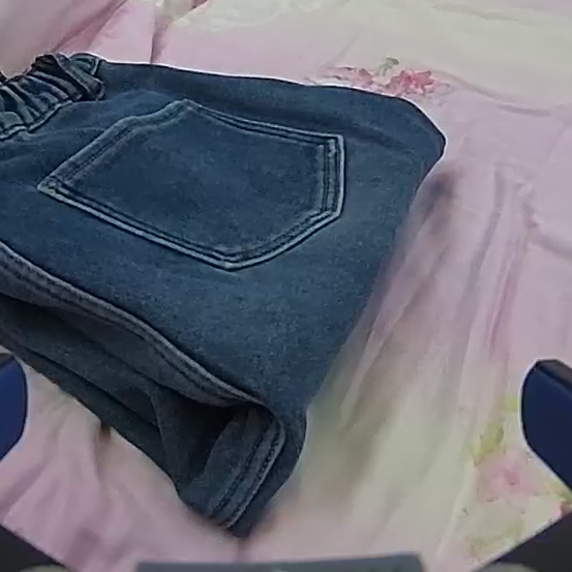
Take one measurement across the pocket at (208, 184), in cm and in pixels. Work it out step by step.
Actual size: about 14.9 cm
Edge pixels: (76, 154), (337, 215)
Apparent size = sqrt((337 - 76)^2 + (215 - 154)^2) = 268 px
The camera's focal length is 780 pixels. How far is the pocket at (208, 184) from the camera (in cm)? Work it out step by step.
Depth = focal length * actual size / apparent size = 780 * 14.9 / 268 = 43.4 cm
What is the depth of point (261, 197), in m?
0.43
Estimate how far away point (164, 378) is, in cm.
32.6
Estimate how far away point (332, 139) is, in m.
0.45
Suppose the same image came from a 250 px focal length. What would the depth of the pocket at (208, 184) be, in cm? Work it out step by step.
Depth = focal length * actual size / apparent size = 250 * 14.9 / 268 = 13.9 cm
